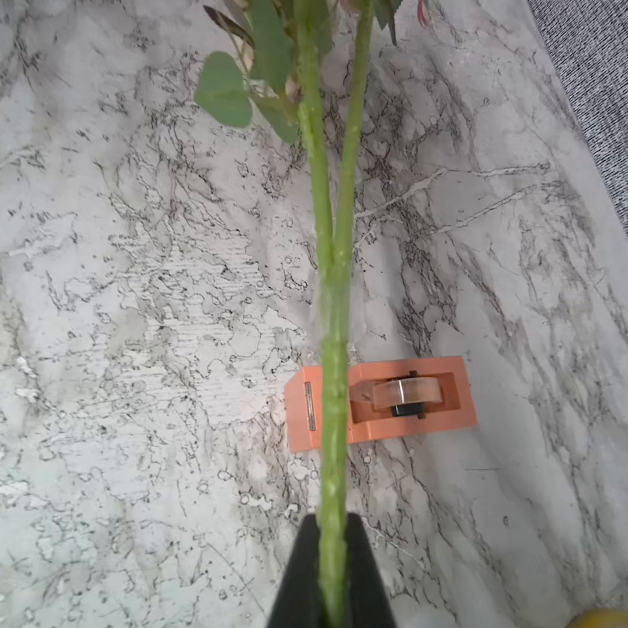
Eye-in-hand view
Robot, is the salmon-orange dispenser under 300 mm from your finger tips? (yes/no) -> yes
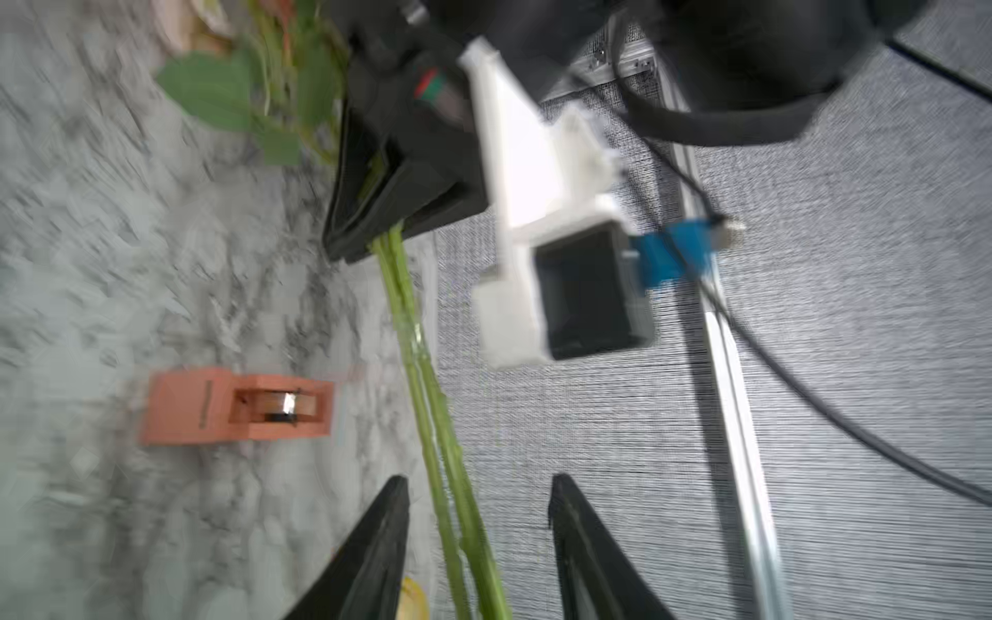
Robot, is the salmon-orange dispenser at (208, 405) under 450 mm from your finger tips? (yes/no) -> yes
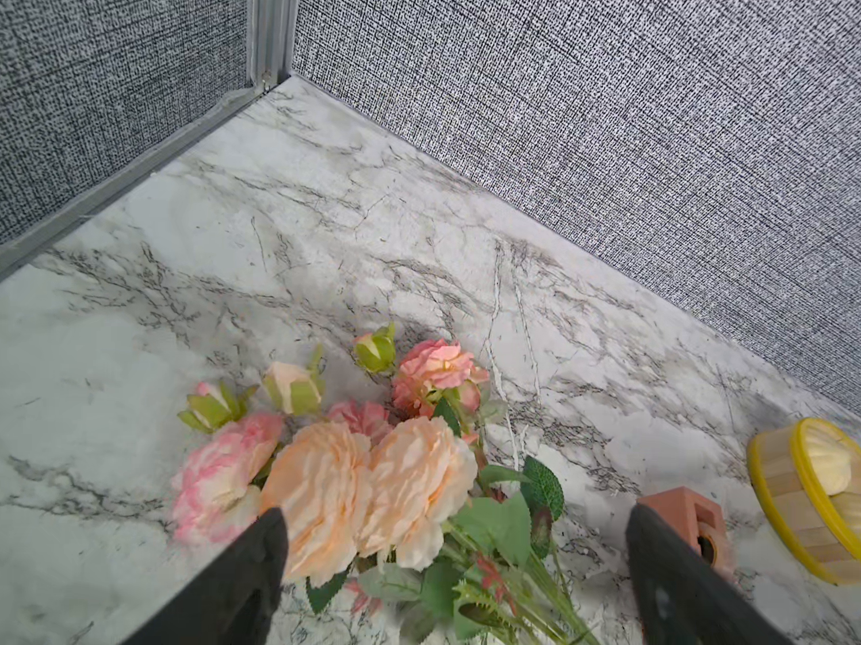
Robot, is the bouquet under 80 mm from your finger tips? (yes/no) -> no
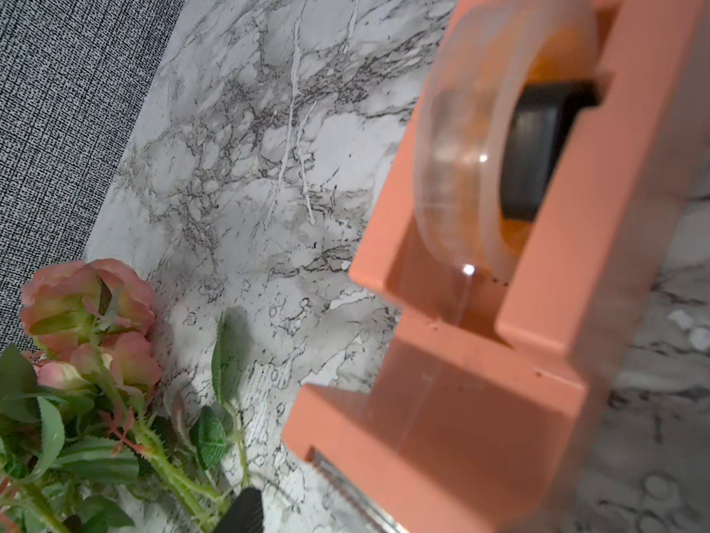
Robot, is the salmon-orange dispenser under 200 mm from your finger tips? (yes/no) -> yes
